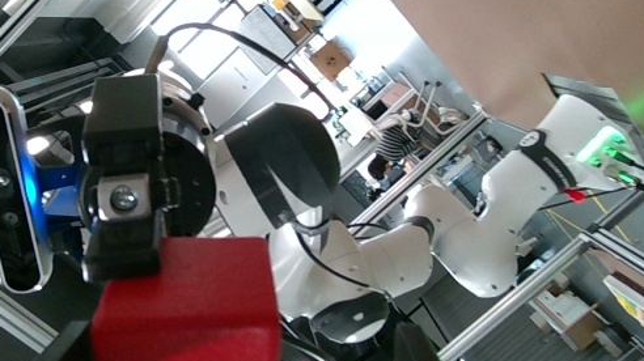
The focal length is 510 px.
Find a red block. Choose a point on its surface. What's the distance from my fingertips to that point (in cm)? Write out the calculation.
Where the fingertips would meet: at (252, 336), depth ~ 16.4 cm
Red block: at (185, 339), depth ~ 12.5 cm
Ahead = object depth - fingertip depth = 12.5 - 16.4 = -3.9 cm
Right of the fingertips ~ -1.4 cm
Down from the fingertips ~ -1.4 cm
Straight-line distance = sqrt(ahead**2 + right**2 + down**2) = sqrt((-3.9)**2 + (-1.4)**2 + (-1.4)**2) = 4.4 cm
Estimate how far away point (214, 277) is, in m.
0.14
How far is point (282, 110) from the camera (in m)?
0.41
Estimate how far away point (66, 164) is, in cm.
32.0
